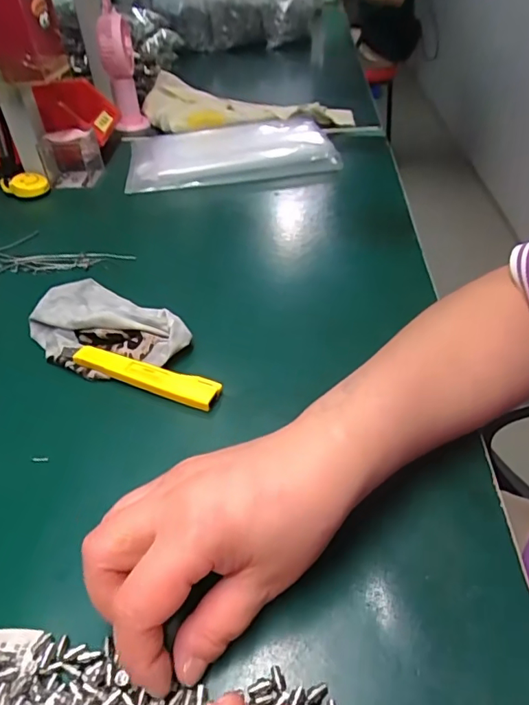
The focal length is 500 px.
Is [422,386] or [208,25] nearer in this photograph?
[422,386]

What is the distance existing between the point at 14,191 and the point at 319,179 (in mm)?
373

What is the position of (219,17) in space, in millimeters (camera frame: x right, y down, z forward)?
(-134, -1001, 1486)

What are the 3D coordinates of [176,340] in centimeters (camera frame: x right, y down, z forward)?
(-6.5, -0.9, 36.6)

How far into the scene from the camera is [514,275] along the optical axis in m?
0.31

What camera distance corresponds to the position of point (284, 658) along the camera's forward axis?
0.725ft

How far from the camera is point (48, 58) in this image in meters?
0.54

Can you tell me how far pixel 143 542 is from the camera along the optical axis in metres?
0.21

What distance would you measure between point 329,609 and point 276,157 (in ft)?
1.78

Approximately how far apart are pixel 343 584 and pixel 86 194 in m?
0.55

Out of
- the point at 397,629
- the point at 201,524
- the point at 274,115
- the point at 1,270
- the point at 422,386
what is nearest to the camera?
the point at 201,524

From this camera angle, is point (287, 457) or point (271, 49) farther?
point (271, 49)

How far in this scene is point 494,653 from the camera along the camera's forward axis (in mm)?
216

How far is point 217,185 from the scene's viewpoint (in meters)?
0.59

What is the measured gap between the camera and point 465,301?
0.32m

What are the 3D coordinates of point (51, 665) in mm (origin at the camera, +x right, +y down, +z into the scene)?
(-94, 138, 220)

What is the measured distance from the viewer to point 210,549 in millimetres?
197

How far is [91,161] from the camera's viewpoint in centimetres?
64.5

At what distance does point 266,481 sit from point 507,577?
0.428 feet

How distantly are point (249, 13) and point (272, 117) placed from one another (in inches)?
40.20

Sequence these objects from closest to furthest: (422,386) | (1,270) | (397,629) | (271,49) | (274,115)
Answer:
1. (397,629)
2. (422,386)
3. (1,270)
4. (274,115)
5. (271,49)

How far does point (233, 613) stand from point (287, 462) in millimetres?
67

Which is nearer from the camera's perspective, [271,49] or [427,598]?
[427,598]
